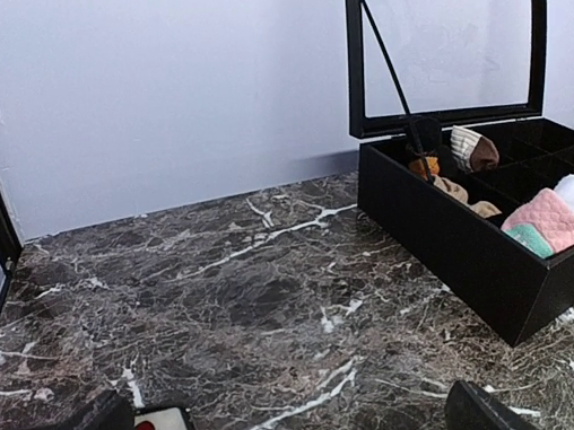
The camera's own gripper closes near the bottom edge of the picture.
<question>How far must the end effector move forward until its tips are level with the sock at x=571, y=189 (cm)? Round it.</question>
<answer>16</answer>
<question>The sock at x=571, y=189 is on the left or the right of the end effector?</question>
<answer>right</answer>
